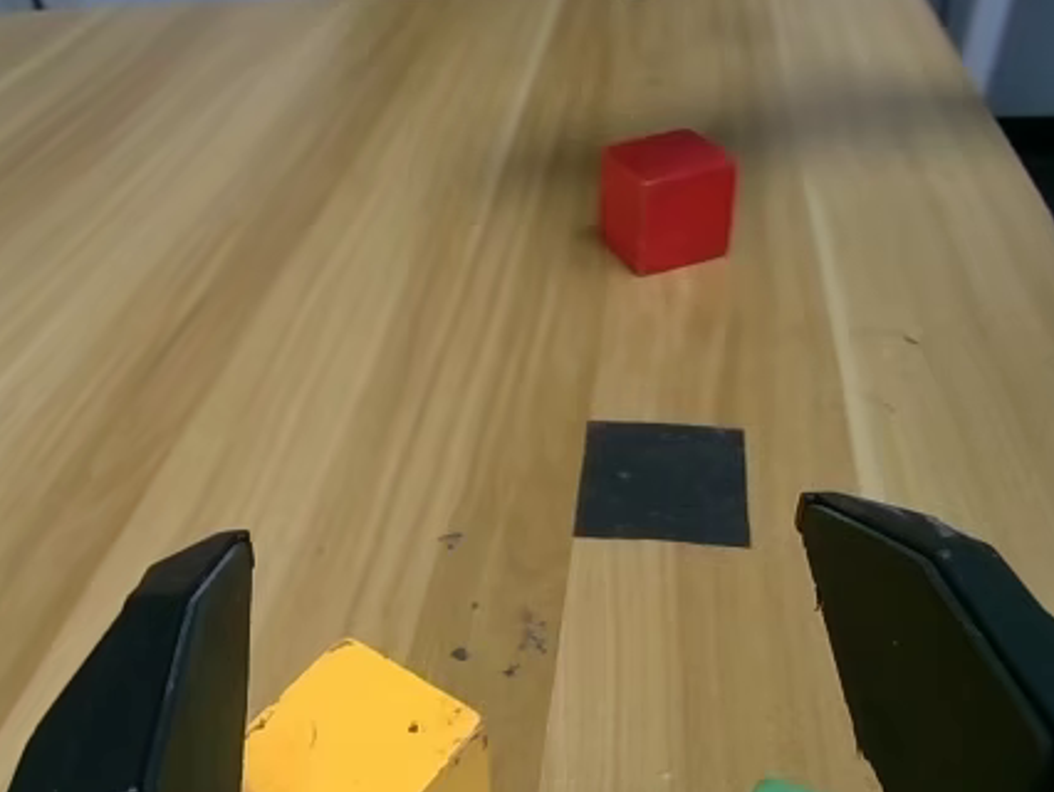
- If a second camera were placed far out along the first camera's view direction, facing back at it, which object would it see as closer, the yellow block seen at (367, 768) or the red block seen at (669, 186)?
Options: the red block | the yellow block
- the red block
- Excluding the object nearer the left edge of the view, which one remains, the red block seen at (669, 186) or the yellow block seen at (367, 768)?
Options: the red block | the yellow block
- the red block
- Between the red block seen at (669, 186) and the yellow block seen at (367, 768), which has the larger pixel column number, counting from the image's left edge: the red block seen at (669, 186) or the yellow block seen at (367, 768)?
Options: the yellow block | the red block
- the red block
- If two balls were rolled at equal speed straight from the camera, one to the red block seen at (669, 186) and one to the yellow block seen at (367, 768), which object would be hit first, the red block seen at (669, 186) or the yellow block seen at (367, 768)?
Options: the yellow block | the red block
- the yellow block
